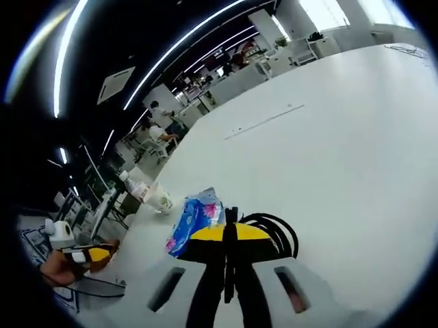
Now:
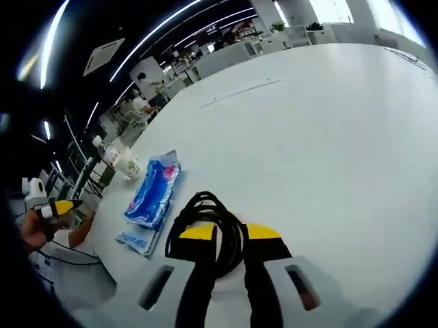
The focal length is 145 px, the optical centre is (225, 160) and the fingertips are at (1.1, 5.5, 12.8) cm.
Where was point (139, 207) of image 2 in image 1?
[183, 245]
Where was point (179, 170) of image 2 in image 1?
[221, 207]
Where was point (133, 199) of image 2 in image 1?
[171, 235]
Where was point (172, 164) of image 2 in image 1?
[213, 201]
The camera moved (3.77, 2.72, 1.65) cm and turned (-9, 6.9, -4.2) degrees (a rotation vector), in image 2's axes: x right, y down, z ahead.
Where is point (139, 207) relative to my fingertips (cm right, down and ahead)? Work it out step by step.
Match in image 1: (183, 245)
Lens distortion: too large to triangulate
Depth by eye ~ 20.6 cm
Right of the camera ~ -14.6 cm
Down from the camera ~ 8.0 cm
From the fingertips = (right, down, depth) - fingertips = (-14.6, 8.0, 20.6) - (1.1, 5.5, 12.8) = (-15.7, 2.5, 7.8) cm
Between the fingers? no
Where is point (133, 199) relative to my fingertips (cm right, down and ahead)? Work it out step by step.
Match in image 1: (171, 235)
Lens distortion: too large to triangulate
Depth by eye ~ 25.9 cm
Right of the camera ~ -19.8 cm
Down from the camera ~ 8.5 cm
From the fingertips = (right, down, depth) - fingertips = (-19.8, 8.5, 25.9) - (1.1, 5.5, 12.8) = (-20.9, 3.0, 13.1) cm
Between the fingers? no
